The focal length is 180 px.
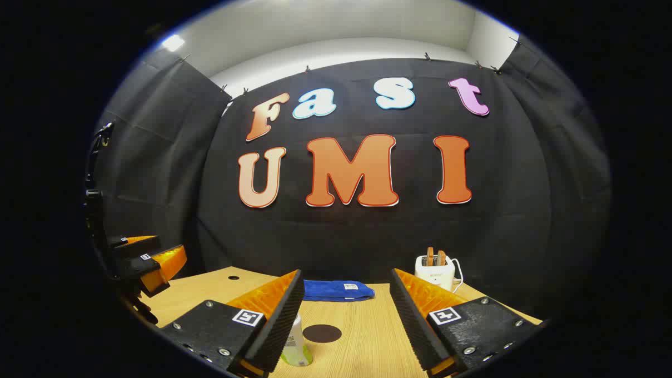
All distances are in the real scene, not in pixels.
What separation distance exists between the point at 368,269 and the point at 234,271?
0.661 meters

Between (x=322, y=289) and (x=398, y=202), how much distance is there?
469 mm

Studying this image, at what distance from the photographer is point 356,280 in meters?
0.633

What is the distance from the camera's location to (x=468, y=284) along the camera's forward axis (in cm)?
49.5

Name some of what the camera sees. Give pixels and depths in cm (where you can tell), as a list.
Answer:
- blue cloth (337, 290): 55.4 cm
- white toaster (434, 273): 38.9 cm
- wooden table (371, 351)
- bottle (296, 343)
- dark round coaster (322, 333)

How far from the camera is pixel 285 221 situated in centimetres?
72.6

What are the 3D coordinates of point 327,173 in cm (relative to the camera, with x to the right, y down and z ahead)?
(-3.6, -6.9, 71.3)

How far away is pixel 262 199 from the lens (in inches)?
30.33

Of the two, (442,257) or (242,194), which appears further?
(242,194)

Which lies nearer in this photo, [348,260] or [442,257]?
[442,257]

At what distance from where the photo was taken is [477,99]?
561mm

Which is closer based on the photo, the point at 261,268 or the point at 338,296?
the point at 338,296

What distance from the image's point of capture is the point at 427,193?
60.5 centimetres

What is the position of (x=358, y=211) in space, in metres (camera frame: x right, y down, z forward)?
(0.085, 0.096, 0.663)

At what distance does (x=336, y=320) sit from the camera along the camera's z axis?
0.378 metres

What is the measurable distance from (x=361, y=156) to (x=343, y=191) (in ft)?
0.567

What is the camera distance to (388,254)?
2.027 feet

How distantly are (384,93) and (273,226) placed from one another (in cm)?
87.7
